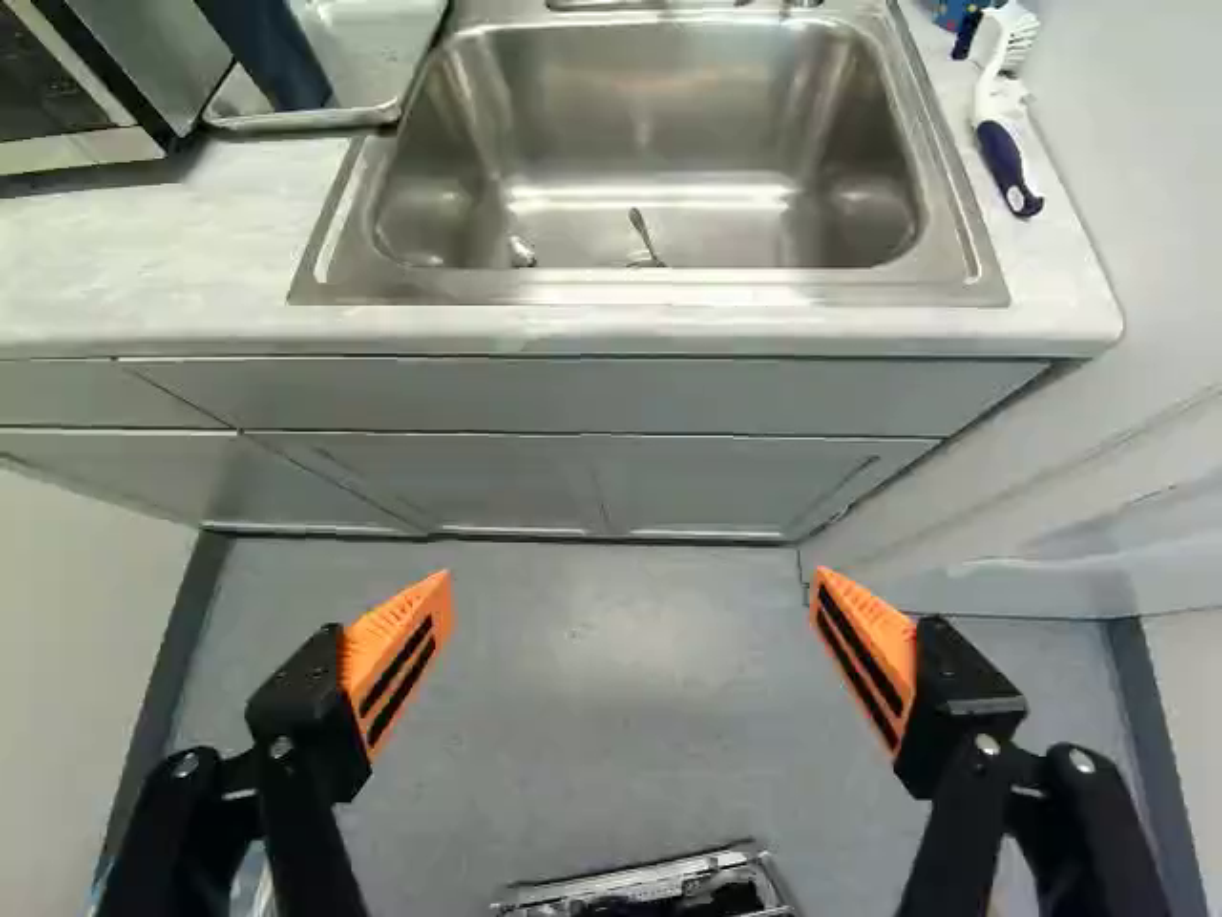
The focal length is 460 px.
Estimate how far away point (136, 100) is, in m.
0.394
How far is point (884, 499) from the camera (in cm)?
70.9
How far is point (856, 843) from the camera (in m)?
0.927
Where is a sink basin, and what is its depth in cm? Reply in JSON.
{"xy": [774, 144], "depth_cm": 64.0}
